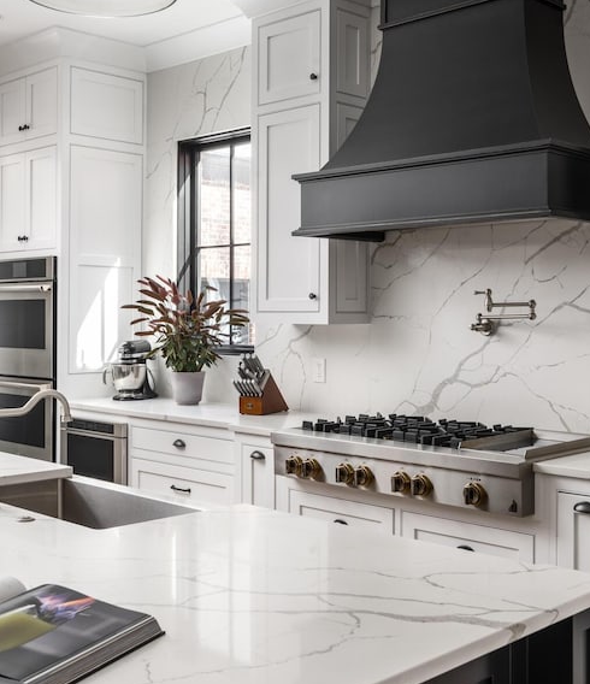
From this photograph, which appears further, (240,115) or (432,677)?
(240,115)

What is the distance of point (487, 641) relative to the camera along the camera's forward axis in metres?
1.37

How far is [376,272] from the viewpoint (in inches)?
162

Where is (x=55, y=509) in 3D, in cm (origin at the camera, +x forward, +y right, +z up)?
(281, -72, -51)

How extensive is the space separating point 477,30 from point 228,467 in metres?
2.04

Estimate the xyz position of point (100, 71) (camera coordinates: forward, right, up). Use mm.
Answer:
(5117, -1089, 1513)

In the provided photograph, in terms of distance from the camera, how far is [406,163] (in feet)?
10.8

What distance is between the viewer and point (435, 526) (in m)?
3.23

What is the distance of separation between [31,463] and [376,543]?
4.75 feet

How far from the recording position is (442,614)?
1472 mm

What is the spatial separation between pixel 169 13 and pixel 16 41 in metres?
1.06

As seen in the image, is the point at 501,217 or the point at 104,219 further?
the point at 104,219

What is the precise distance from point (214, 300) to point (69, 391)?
3.05ft

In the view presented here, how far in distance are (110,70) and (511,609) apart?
438 cm

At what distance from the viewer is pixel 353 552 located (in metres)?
1.84

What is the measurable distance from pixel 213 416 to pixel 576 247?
69.5 inches

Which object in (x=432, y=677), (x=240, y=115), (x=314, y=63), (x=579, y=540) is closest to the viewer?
(x=432, y=677)

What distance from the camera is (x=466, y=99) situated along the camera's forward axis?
3.30 m

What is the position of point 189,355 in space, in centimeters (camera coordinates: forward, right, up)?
(467, -53, -7)

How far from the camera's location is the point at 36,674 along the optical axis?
1169 mm

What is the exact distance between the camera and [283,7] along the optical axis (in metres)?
4.06

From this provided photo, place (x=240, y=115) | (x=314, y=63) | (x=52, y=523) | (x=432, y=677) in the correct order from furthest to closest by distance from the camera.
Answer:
(x=240, y=115)
(x=314, y=63)
(x=52, y=523)
(x=432, y=677)

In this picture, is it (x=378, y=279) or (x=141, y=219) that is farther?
(x=141, y=219)
